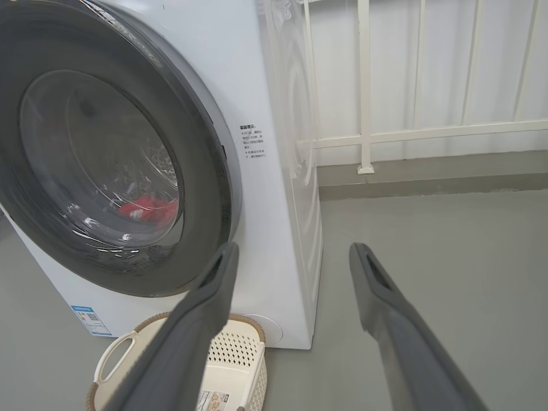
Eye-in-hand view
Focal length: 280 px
Q: Estimate the distance from the camera to the point at 378,394.
A: about 50.7 centimetres
Q: Estimate the distance from the camera to the point at 488,242.
A: about 85.3 centimetres
Q: Estimate the distance from the camera to the point at 18,75.
A: about 42.2 centimetres
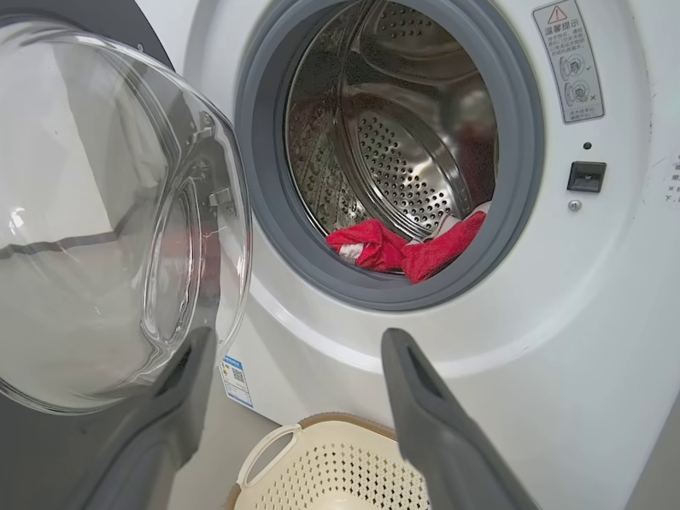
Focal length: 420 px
Q: Estimate the distance from the camera to the point at 328,197.
A: about 81.4 centimetres
Q: Estimate the distance from the camera to the point at 585,102.
A: about 33.1 centimetres
Q: Estimate the distance from the camera to the point at 255,454.
A: about 48.8 centimetres
